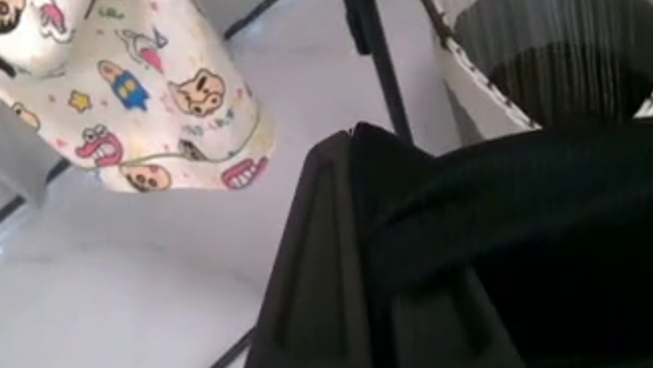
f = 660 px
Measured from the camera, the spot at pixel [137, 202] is 143 cm away.
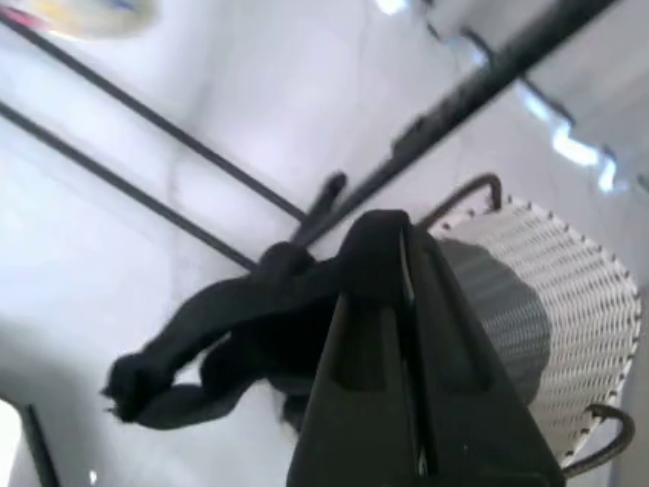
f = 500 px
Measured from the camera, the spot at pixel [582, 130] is 129 cm away.
